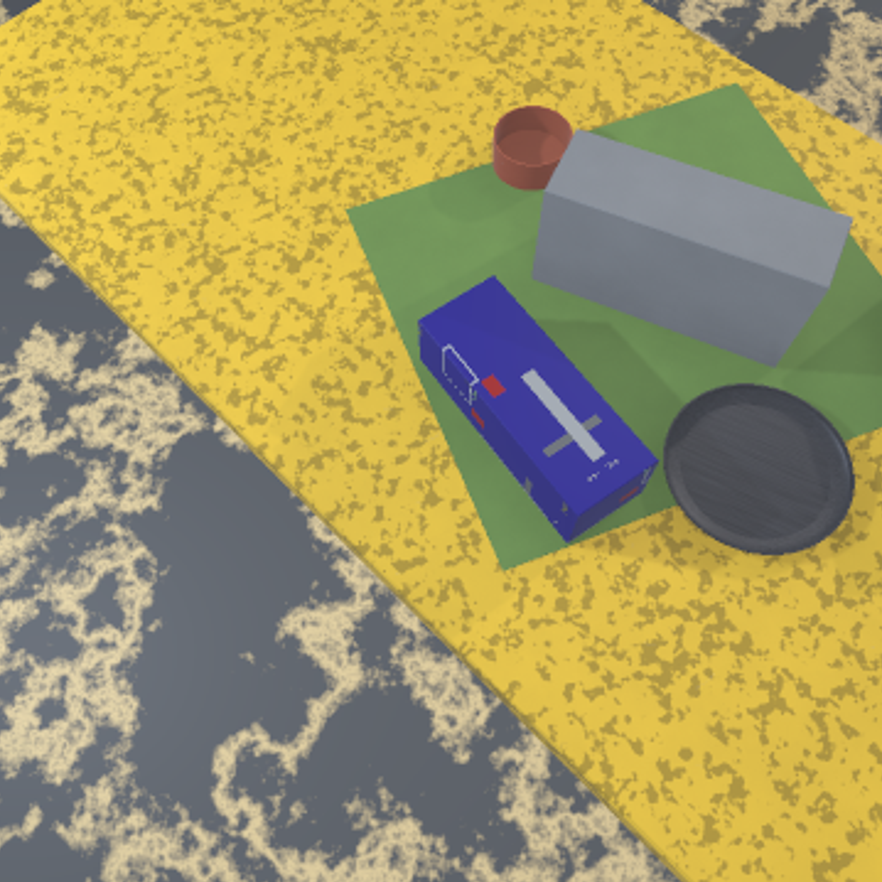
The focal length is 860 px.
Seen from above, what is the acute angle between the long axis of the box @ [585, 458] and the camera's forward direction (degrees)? 34
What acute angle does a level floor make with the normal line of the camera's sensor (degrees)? 65
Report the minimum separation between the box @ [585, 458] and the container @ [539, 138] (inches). 5
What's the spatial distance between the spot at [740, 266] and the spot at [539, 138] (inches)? 10
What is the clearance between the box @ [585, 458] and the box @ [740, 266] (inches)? 2
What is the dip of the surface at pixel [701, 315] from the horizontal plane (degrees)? 90
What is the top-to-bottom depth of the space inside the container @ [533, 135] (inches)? 1
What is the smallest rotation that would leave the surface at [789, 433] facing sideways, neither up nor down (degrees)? 89
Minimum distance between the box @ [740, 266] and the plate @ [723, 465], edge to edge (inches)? 1
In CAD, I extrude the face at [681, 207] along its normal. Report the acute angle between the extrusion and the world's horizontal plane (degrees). 90
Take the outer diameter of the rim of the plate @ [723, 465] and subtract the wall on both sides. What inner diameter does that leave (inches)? 5
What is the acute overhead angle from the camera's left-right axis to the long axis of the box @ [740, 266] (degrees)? 25
